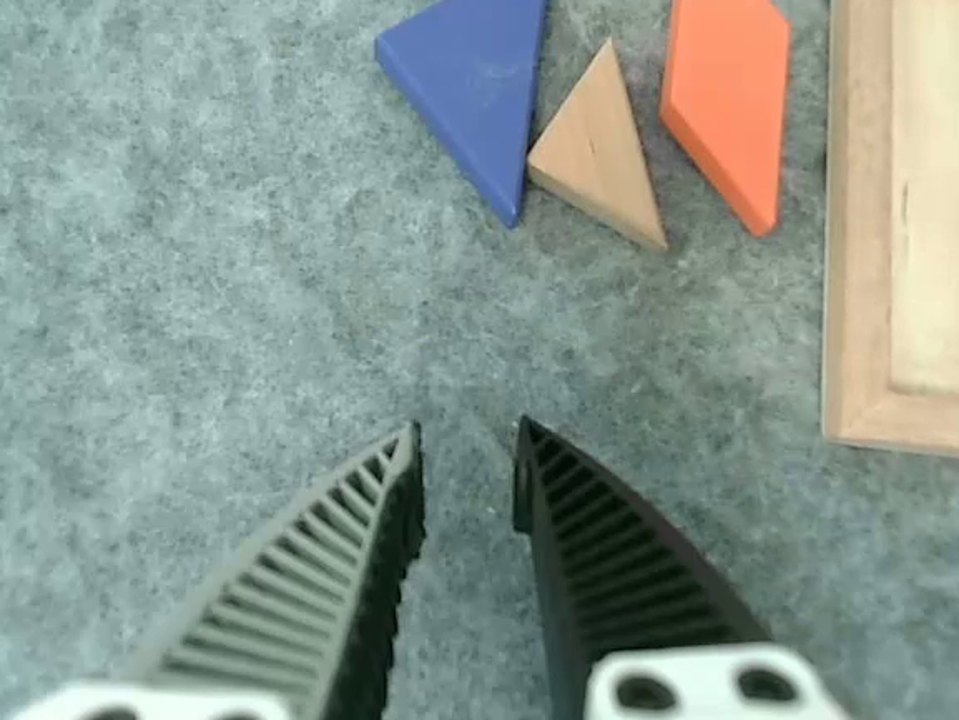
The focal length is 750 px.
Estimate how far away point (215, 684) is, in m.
0.076
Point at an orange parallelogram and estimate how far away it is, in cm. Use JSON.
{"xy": [725, 78], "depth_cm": 15.6}
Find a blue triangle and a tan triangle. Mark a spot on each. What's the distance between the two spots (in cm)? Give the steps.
Blue triangle: pixel (474, 69), depth ≈ 15.8 cm
Tan triangle: pixel (600, 152), depth ≈ 15.5 cm
Gap across the image ≈ 3.2 cm
Depth gap = 15.8 - 15.5 = 0.3 cm
Distance = sqrt(gap across the image^2 + depth gap^2) = sqrt(3.2^2 + 0.3^2) = 3.2 cm
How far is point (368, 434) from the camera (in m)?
0.150
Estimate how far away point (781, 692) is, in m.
0.077
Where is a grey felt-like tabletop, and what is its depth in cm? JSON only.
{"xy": [175, 285], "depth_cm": 15.6}
